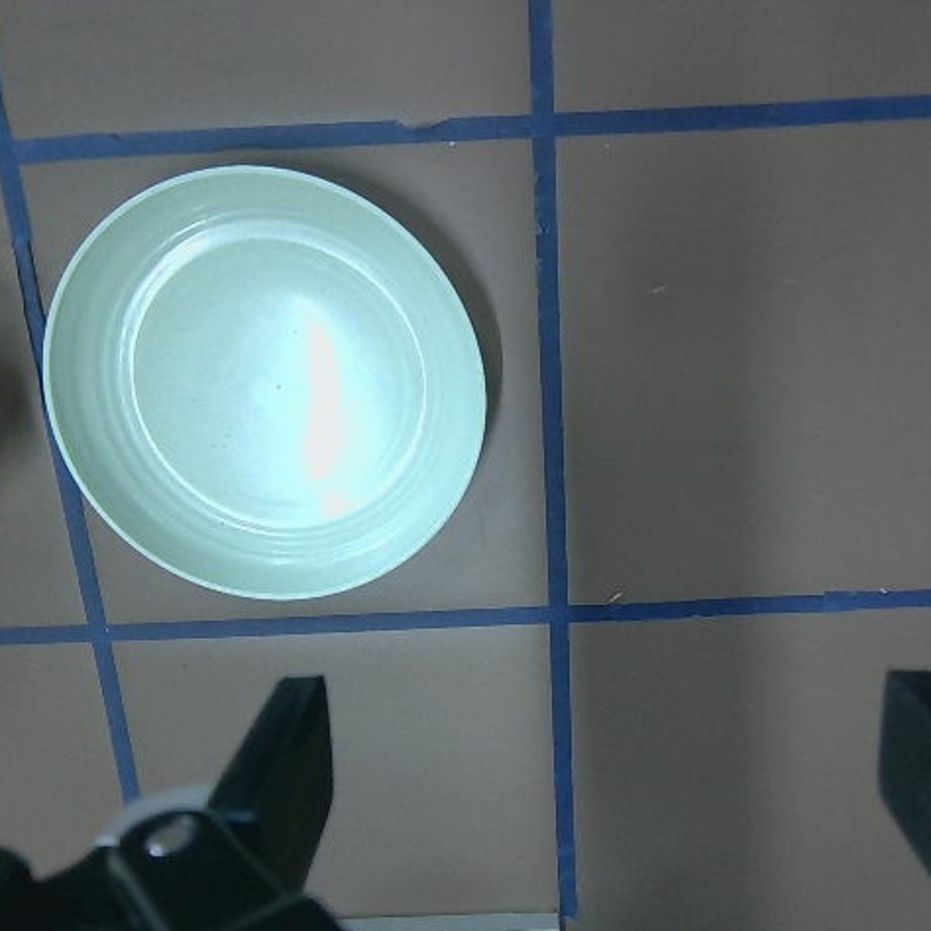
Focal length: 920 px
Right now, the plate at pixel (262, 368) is 32 centimeters from the gripper tips.
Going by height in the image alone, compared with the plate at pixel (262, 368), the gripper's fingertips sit lower.
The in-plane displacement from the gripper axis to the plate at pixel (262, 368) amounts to 15 centimeters left and 3 centimeters up.
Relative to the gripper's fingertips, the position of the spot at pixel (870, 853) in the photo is lower.
